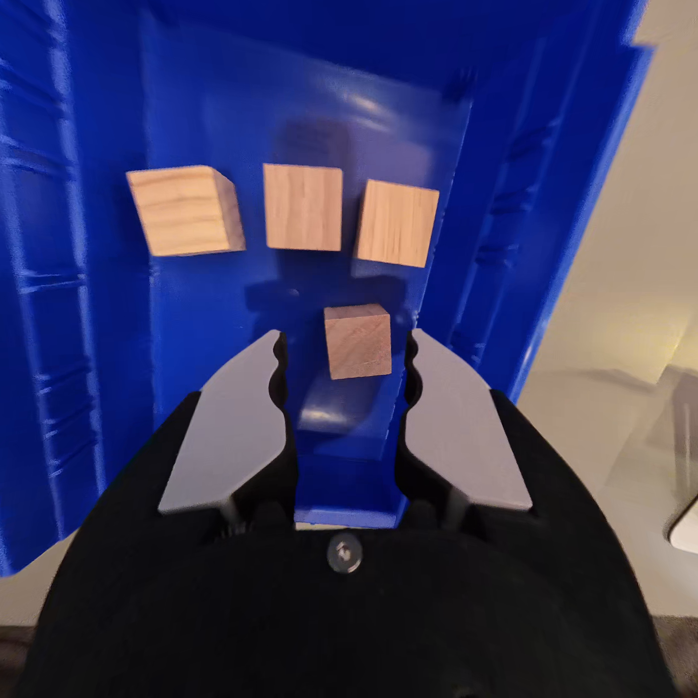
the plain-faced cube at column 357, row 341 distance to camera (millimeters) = 175
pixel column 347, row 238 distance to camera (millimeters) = 192
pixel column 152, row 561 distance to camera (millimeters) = 52
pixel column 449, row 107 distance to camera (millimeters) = 174
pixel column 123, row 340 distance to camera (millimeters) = 177
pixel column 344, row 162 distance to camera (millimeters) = 178
